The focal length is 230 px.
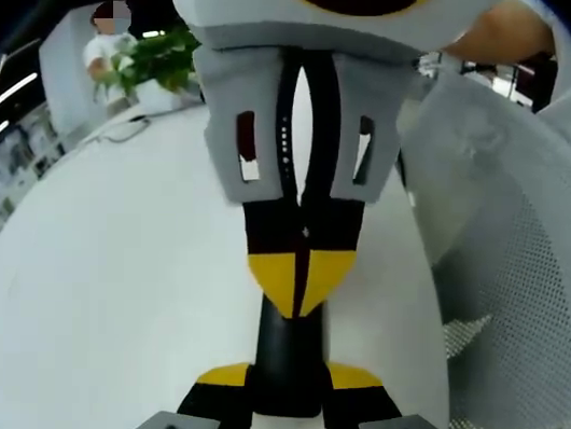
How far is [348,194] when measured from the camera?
8.8 centimetres

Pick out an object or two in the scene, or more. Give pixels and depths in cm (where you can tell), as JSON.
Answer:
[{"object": "white mesh chair", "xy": [537, 296]}, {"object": "white table", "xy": [117, 296], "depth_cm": 15.5}, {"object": "green plant", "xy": [154, 58]}, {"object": "person", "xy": [108, 42]}, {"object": "black remote", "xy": [289, 343], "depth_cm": 11.0}]

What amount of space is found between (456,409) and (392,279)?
11.5cm

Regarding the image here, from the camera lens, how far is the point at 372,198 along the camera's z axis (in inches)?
3.55

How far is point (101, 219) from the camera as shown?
0.241 m

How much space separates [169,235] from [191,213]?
0.108 feet

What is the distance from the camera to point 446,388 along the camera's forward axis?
0.287 feet

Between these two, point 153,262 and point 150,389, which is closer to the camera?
point 150,389

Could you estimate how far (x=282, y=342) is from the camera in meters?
0.111

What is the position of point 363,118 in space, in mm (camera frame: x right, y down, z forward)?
(28, -36, 75)

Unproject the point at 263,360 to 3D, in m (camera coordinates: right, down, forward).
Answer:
(-0.013, 0.079, 0.107)

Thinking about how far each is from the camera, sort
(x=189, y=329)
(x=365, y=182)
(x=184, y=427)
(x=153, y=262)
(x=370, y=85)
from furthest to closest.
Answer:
1. (x=153, y=262)
2. (x=189, y=329)
3. (x=365, y=182)
4. (x=370, y=85)
5. (x=184, y=427)

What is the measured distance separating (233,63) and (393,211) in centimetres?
19.5

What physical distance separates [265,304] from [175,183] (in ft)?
0.711

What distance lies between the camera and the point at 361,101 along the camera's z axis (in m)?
0.070

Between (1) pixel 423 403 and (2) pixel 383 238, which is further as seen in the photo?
(2) pixel 383 238

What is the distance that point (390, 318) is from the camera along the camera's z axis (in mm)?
132

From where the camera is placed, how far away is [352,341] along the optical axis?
12.4 cm
